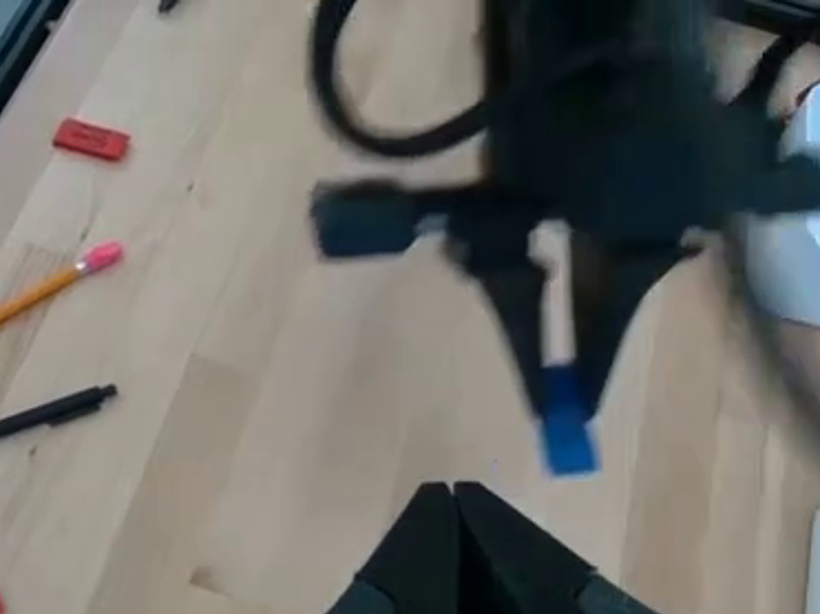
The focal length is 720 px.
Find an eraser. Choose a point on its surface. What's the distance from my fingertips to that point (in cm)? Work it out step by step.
Where the fingertips would meet: pixel (459, 517), depth ~ 10.9 cm
Eraser: pixel (571, 442), depth ~ 28.5 cm
Forward = object depth - fingertip depth = 28.5 - 10.9 = 17.6 cm
Right of the fingertips ~ 6.1 cm
Down from the fingertips ~ 0.1 cm
Straight-line distance = sqrt(forward**2 + right**2 + down**2) = sqrt(17.6**2 + 6.1**2 + 0.1**2) = 18.6 cm
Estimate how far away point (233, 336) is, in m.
0.450
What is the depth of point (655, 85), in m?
0.188
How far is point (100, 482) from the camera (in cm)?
41.0
